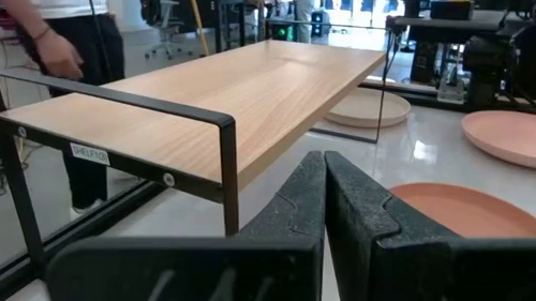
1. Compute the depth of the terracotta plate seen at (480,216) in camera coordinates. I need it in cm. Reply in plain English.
The terracotta plate seen at (480,216) lies at roughly 36.9 centimetres from the camera.
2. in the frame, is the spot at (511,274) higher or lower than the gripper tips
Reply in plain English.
The spot at (511,274) is lower in the frame.
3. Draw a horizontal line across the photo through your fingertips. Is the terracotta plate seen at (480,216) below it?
Yes.
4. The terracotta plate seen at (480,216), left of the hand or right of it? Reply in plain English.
The lateral correction needed for the terracotta plate seen at (480,216) is to the right.
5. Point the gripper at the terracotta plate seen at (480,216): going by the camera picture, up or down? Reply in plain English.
In image space, the end effector points at the terracotta plate seen at (480,216) after moving down.
